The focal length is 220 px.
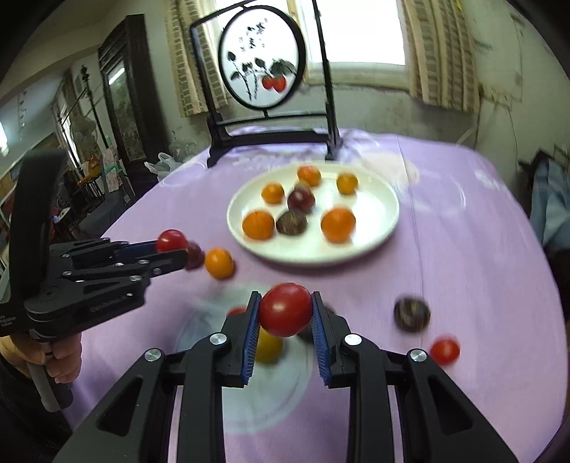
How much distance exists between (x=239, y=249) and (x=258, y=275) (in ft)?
0.192

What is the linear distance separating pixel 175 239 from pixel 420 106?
113.5 cm

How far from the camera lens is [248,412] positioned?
0.151m

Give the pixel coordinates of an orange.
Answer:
[218, 263]

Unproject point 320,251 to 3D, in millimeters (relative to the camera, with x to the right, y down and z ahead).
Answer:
(43, 11, 273)

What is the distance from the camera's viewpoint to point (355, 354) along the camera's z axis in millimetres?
67

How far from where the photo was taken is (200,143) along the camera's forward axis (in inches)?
54.30

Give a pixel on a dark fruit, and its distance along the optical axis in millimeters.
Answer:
(412, 315), 177 millimeters

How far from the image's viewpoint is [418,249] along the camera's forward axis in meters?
0.252

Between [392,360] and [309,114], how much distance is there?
1.699 feet

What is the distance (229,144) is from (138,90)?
47.35 inches

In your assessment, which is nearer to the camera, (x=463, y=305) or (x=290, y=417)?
(x=290, y=417)

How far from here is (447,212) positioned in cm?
28.2

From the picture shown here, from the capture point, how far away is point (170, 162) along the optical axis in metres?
1.113

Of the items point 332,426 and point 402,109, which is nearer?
point 332,426

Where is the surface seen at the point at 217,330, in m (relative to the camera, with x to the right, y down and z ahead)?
(-0.076, 0.097, 0.221)

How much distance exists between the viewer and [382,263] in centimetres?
25.1

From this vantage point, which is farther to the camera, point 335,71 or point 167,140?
point 167,140

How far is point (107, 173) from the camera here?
1.379 meters

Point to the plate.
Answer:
(378, 235)

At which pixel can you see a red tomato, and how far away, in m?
(444, 351), 0.138 m
